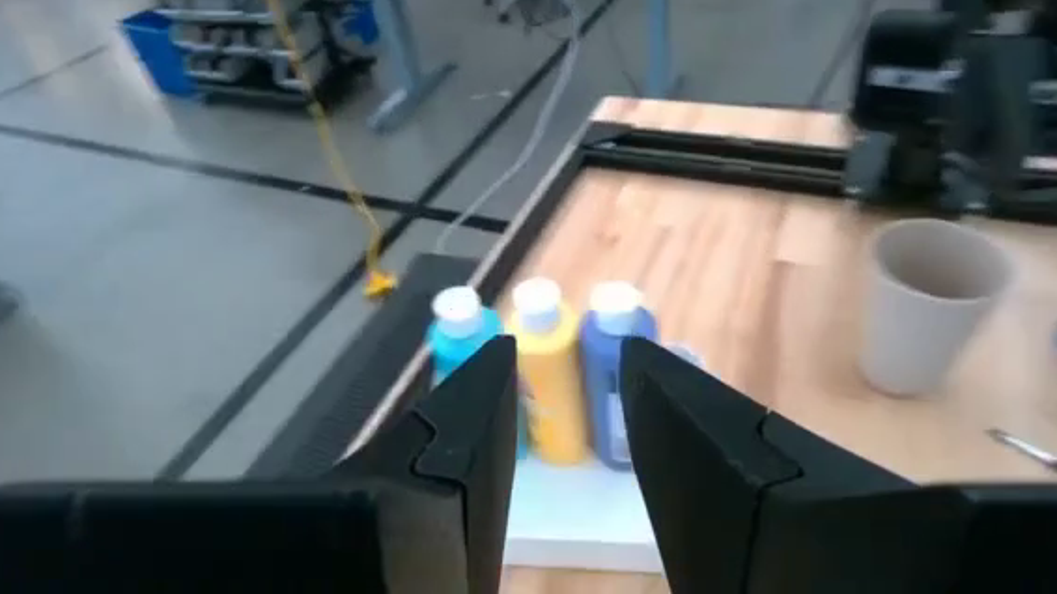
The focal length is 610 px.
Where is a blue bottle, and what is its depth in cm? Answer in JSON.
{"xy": [617, 320], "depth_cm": 35.9}
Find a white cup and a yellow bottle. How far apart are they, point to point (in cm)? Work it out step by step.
White cup: pixel (942, 268), depth ≈ 43.7 cm
Yellow bottle: pixel (542, 324), depth ≈ 37.6 cm
Gap across the image ≈ 29.6 cm
Depth gap = 43.7 − 37.6 = 6.1 cm
Straight-line distance = √(gap across the image² + depth gap²) = √(29.6² + 6.1²) = 30.2 cm
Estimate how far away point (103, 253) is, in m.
2.273
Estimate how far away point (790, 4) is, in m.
3.162
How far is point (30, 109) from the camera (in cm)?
344.9
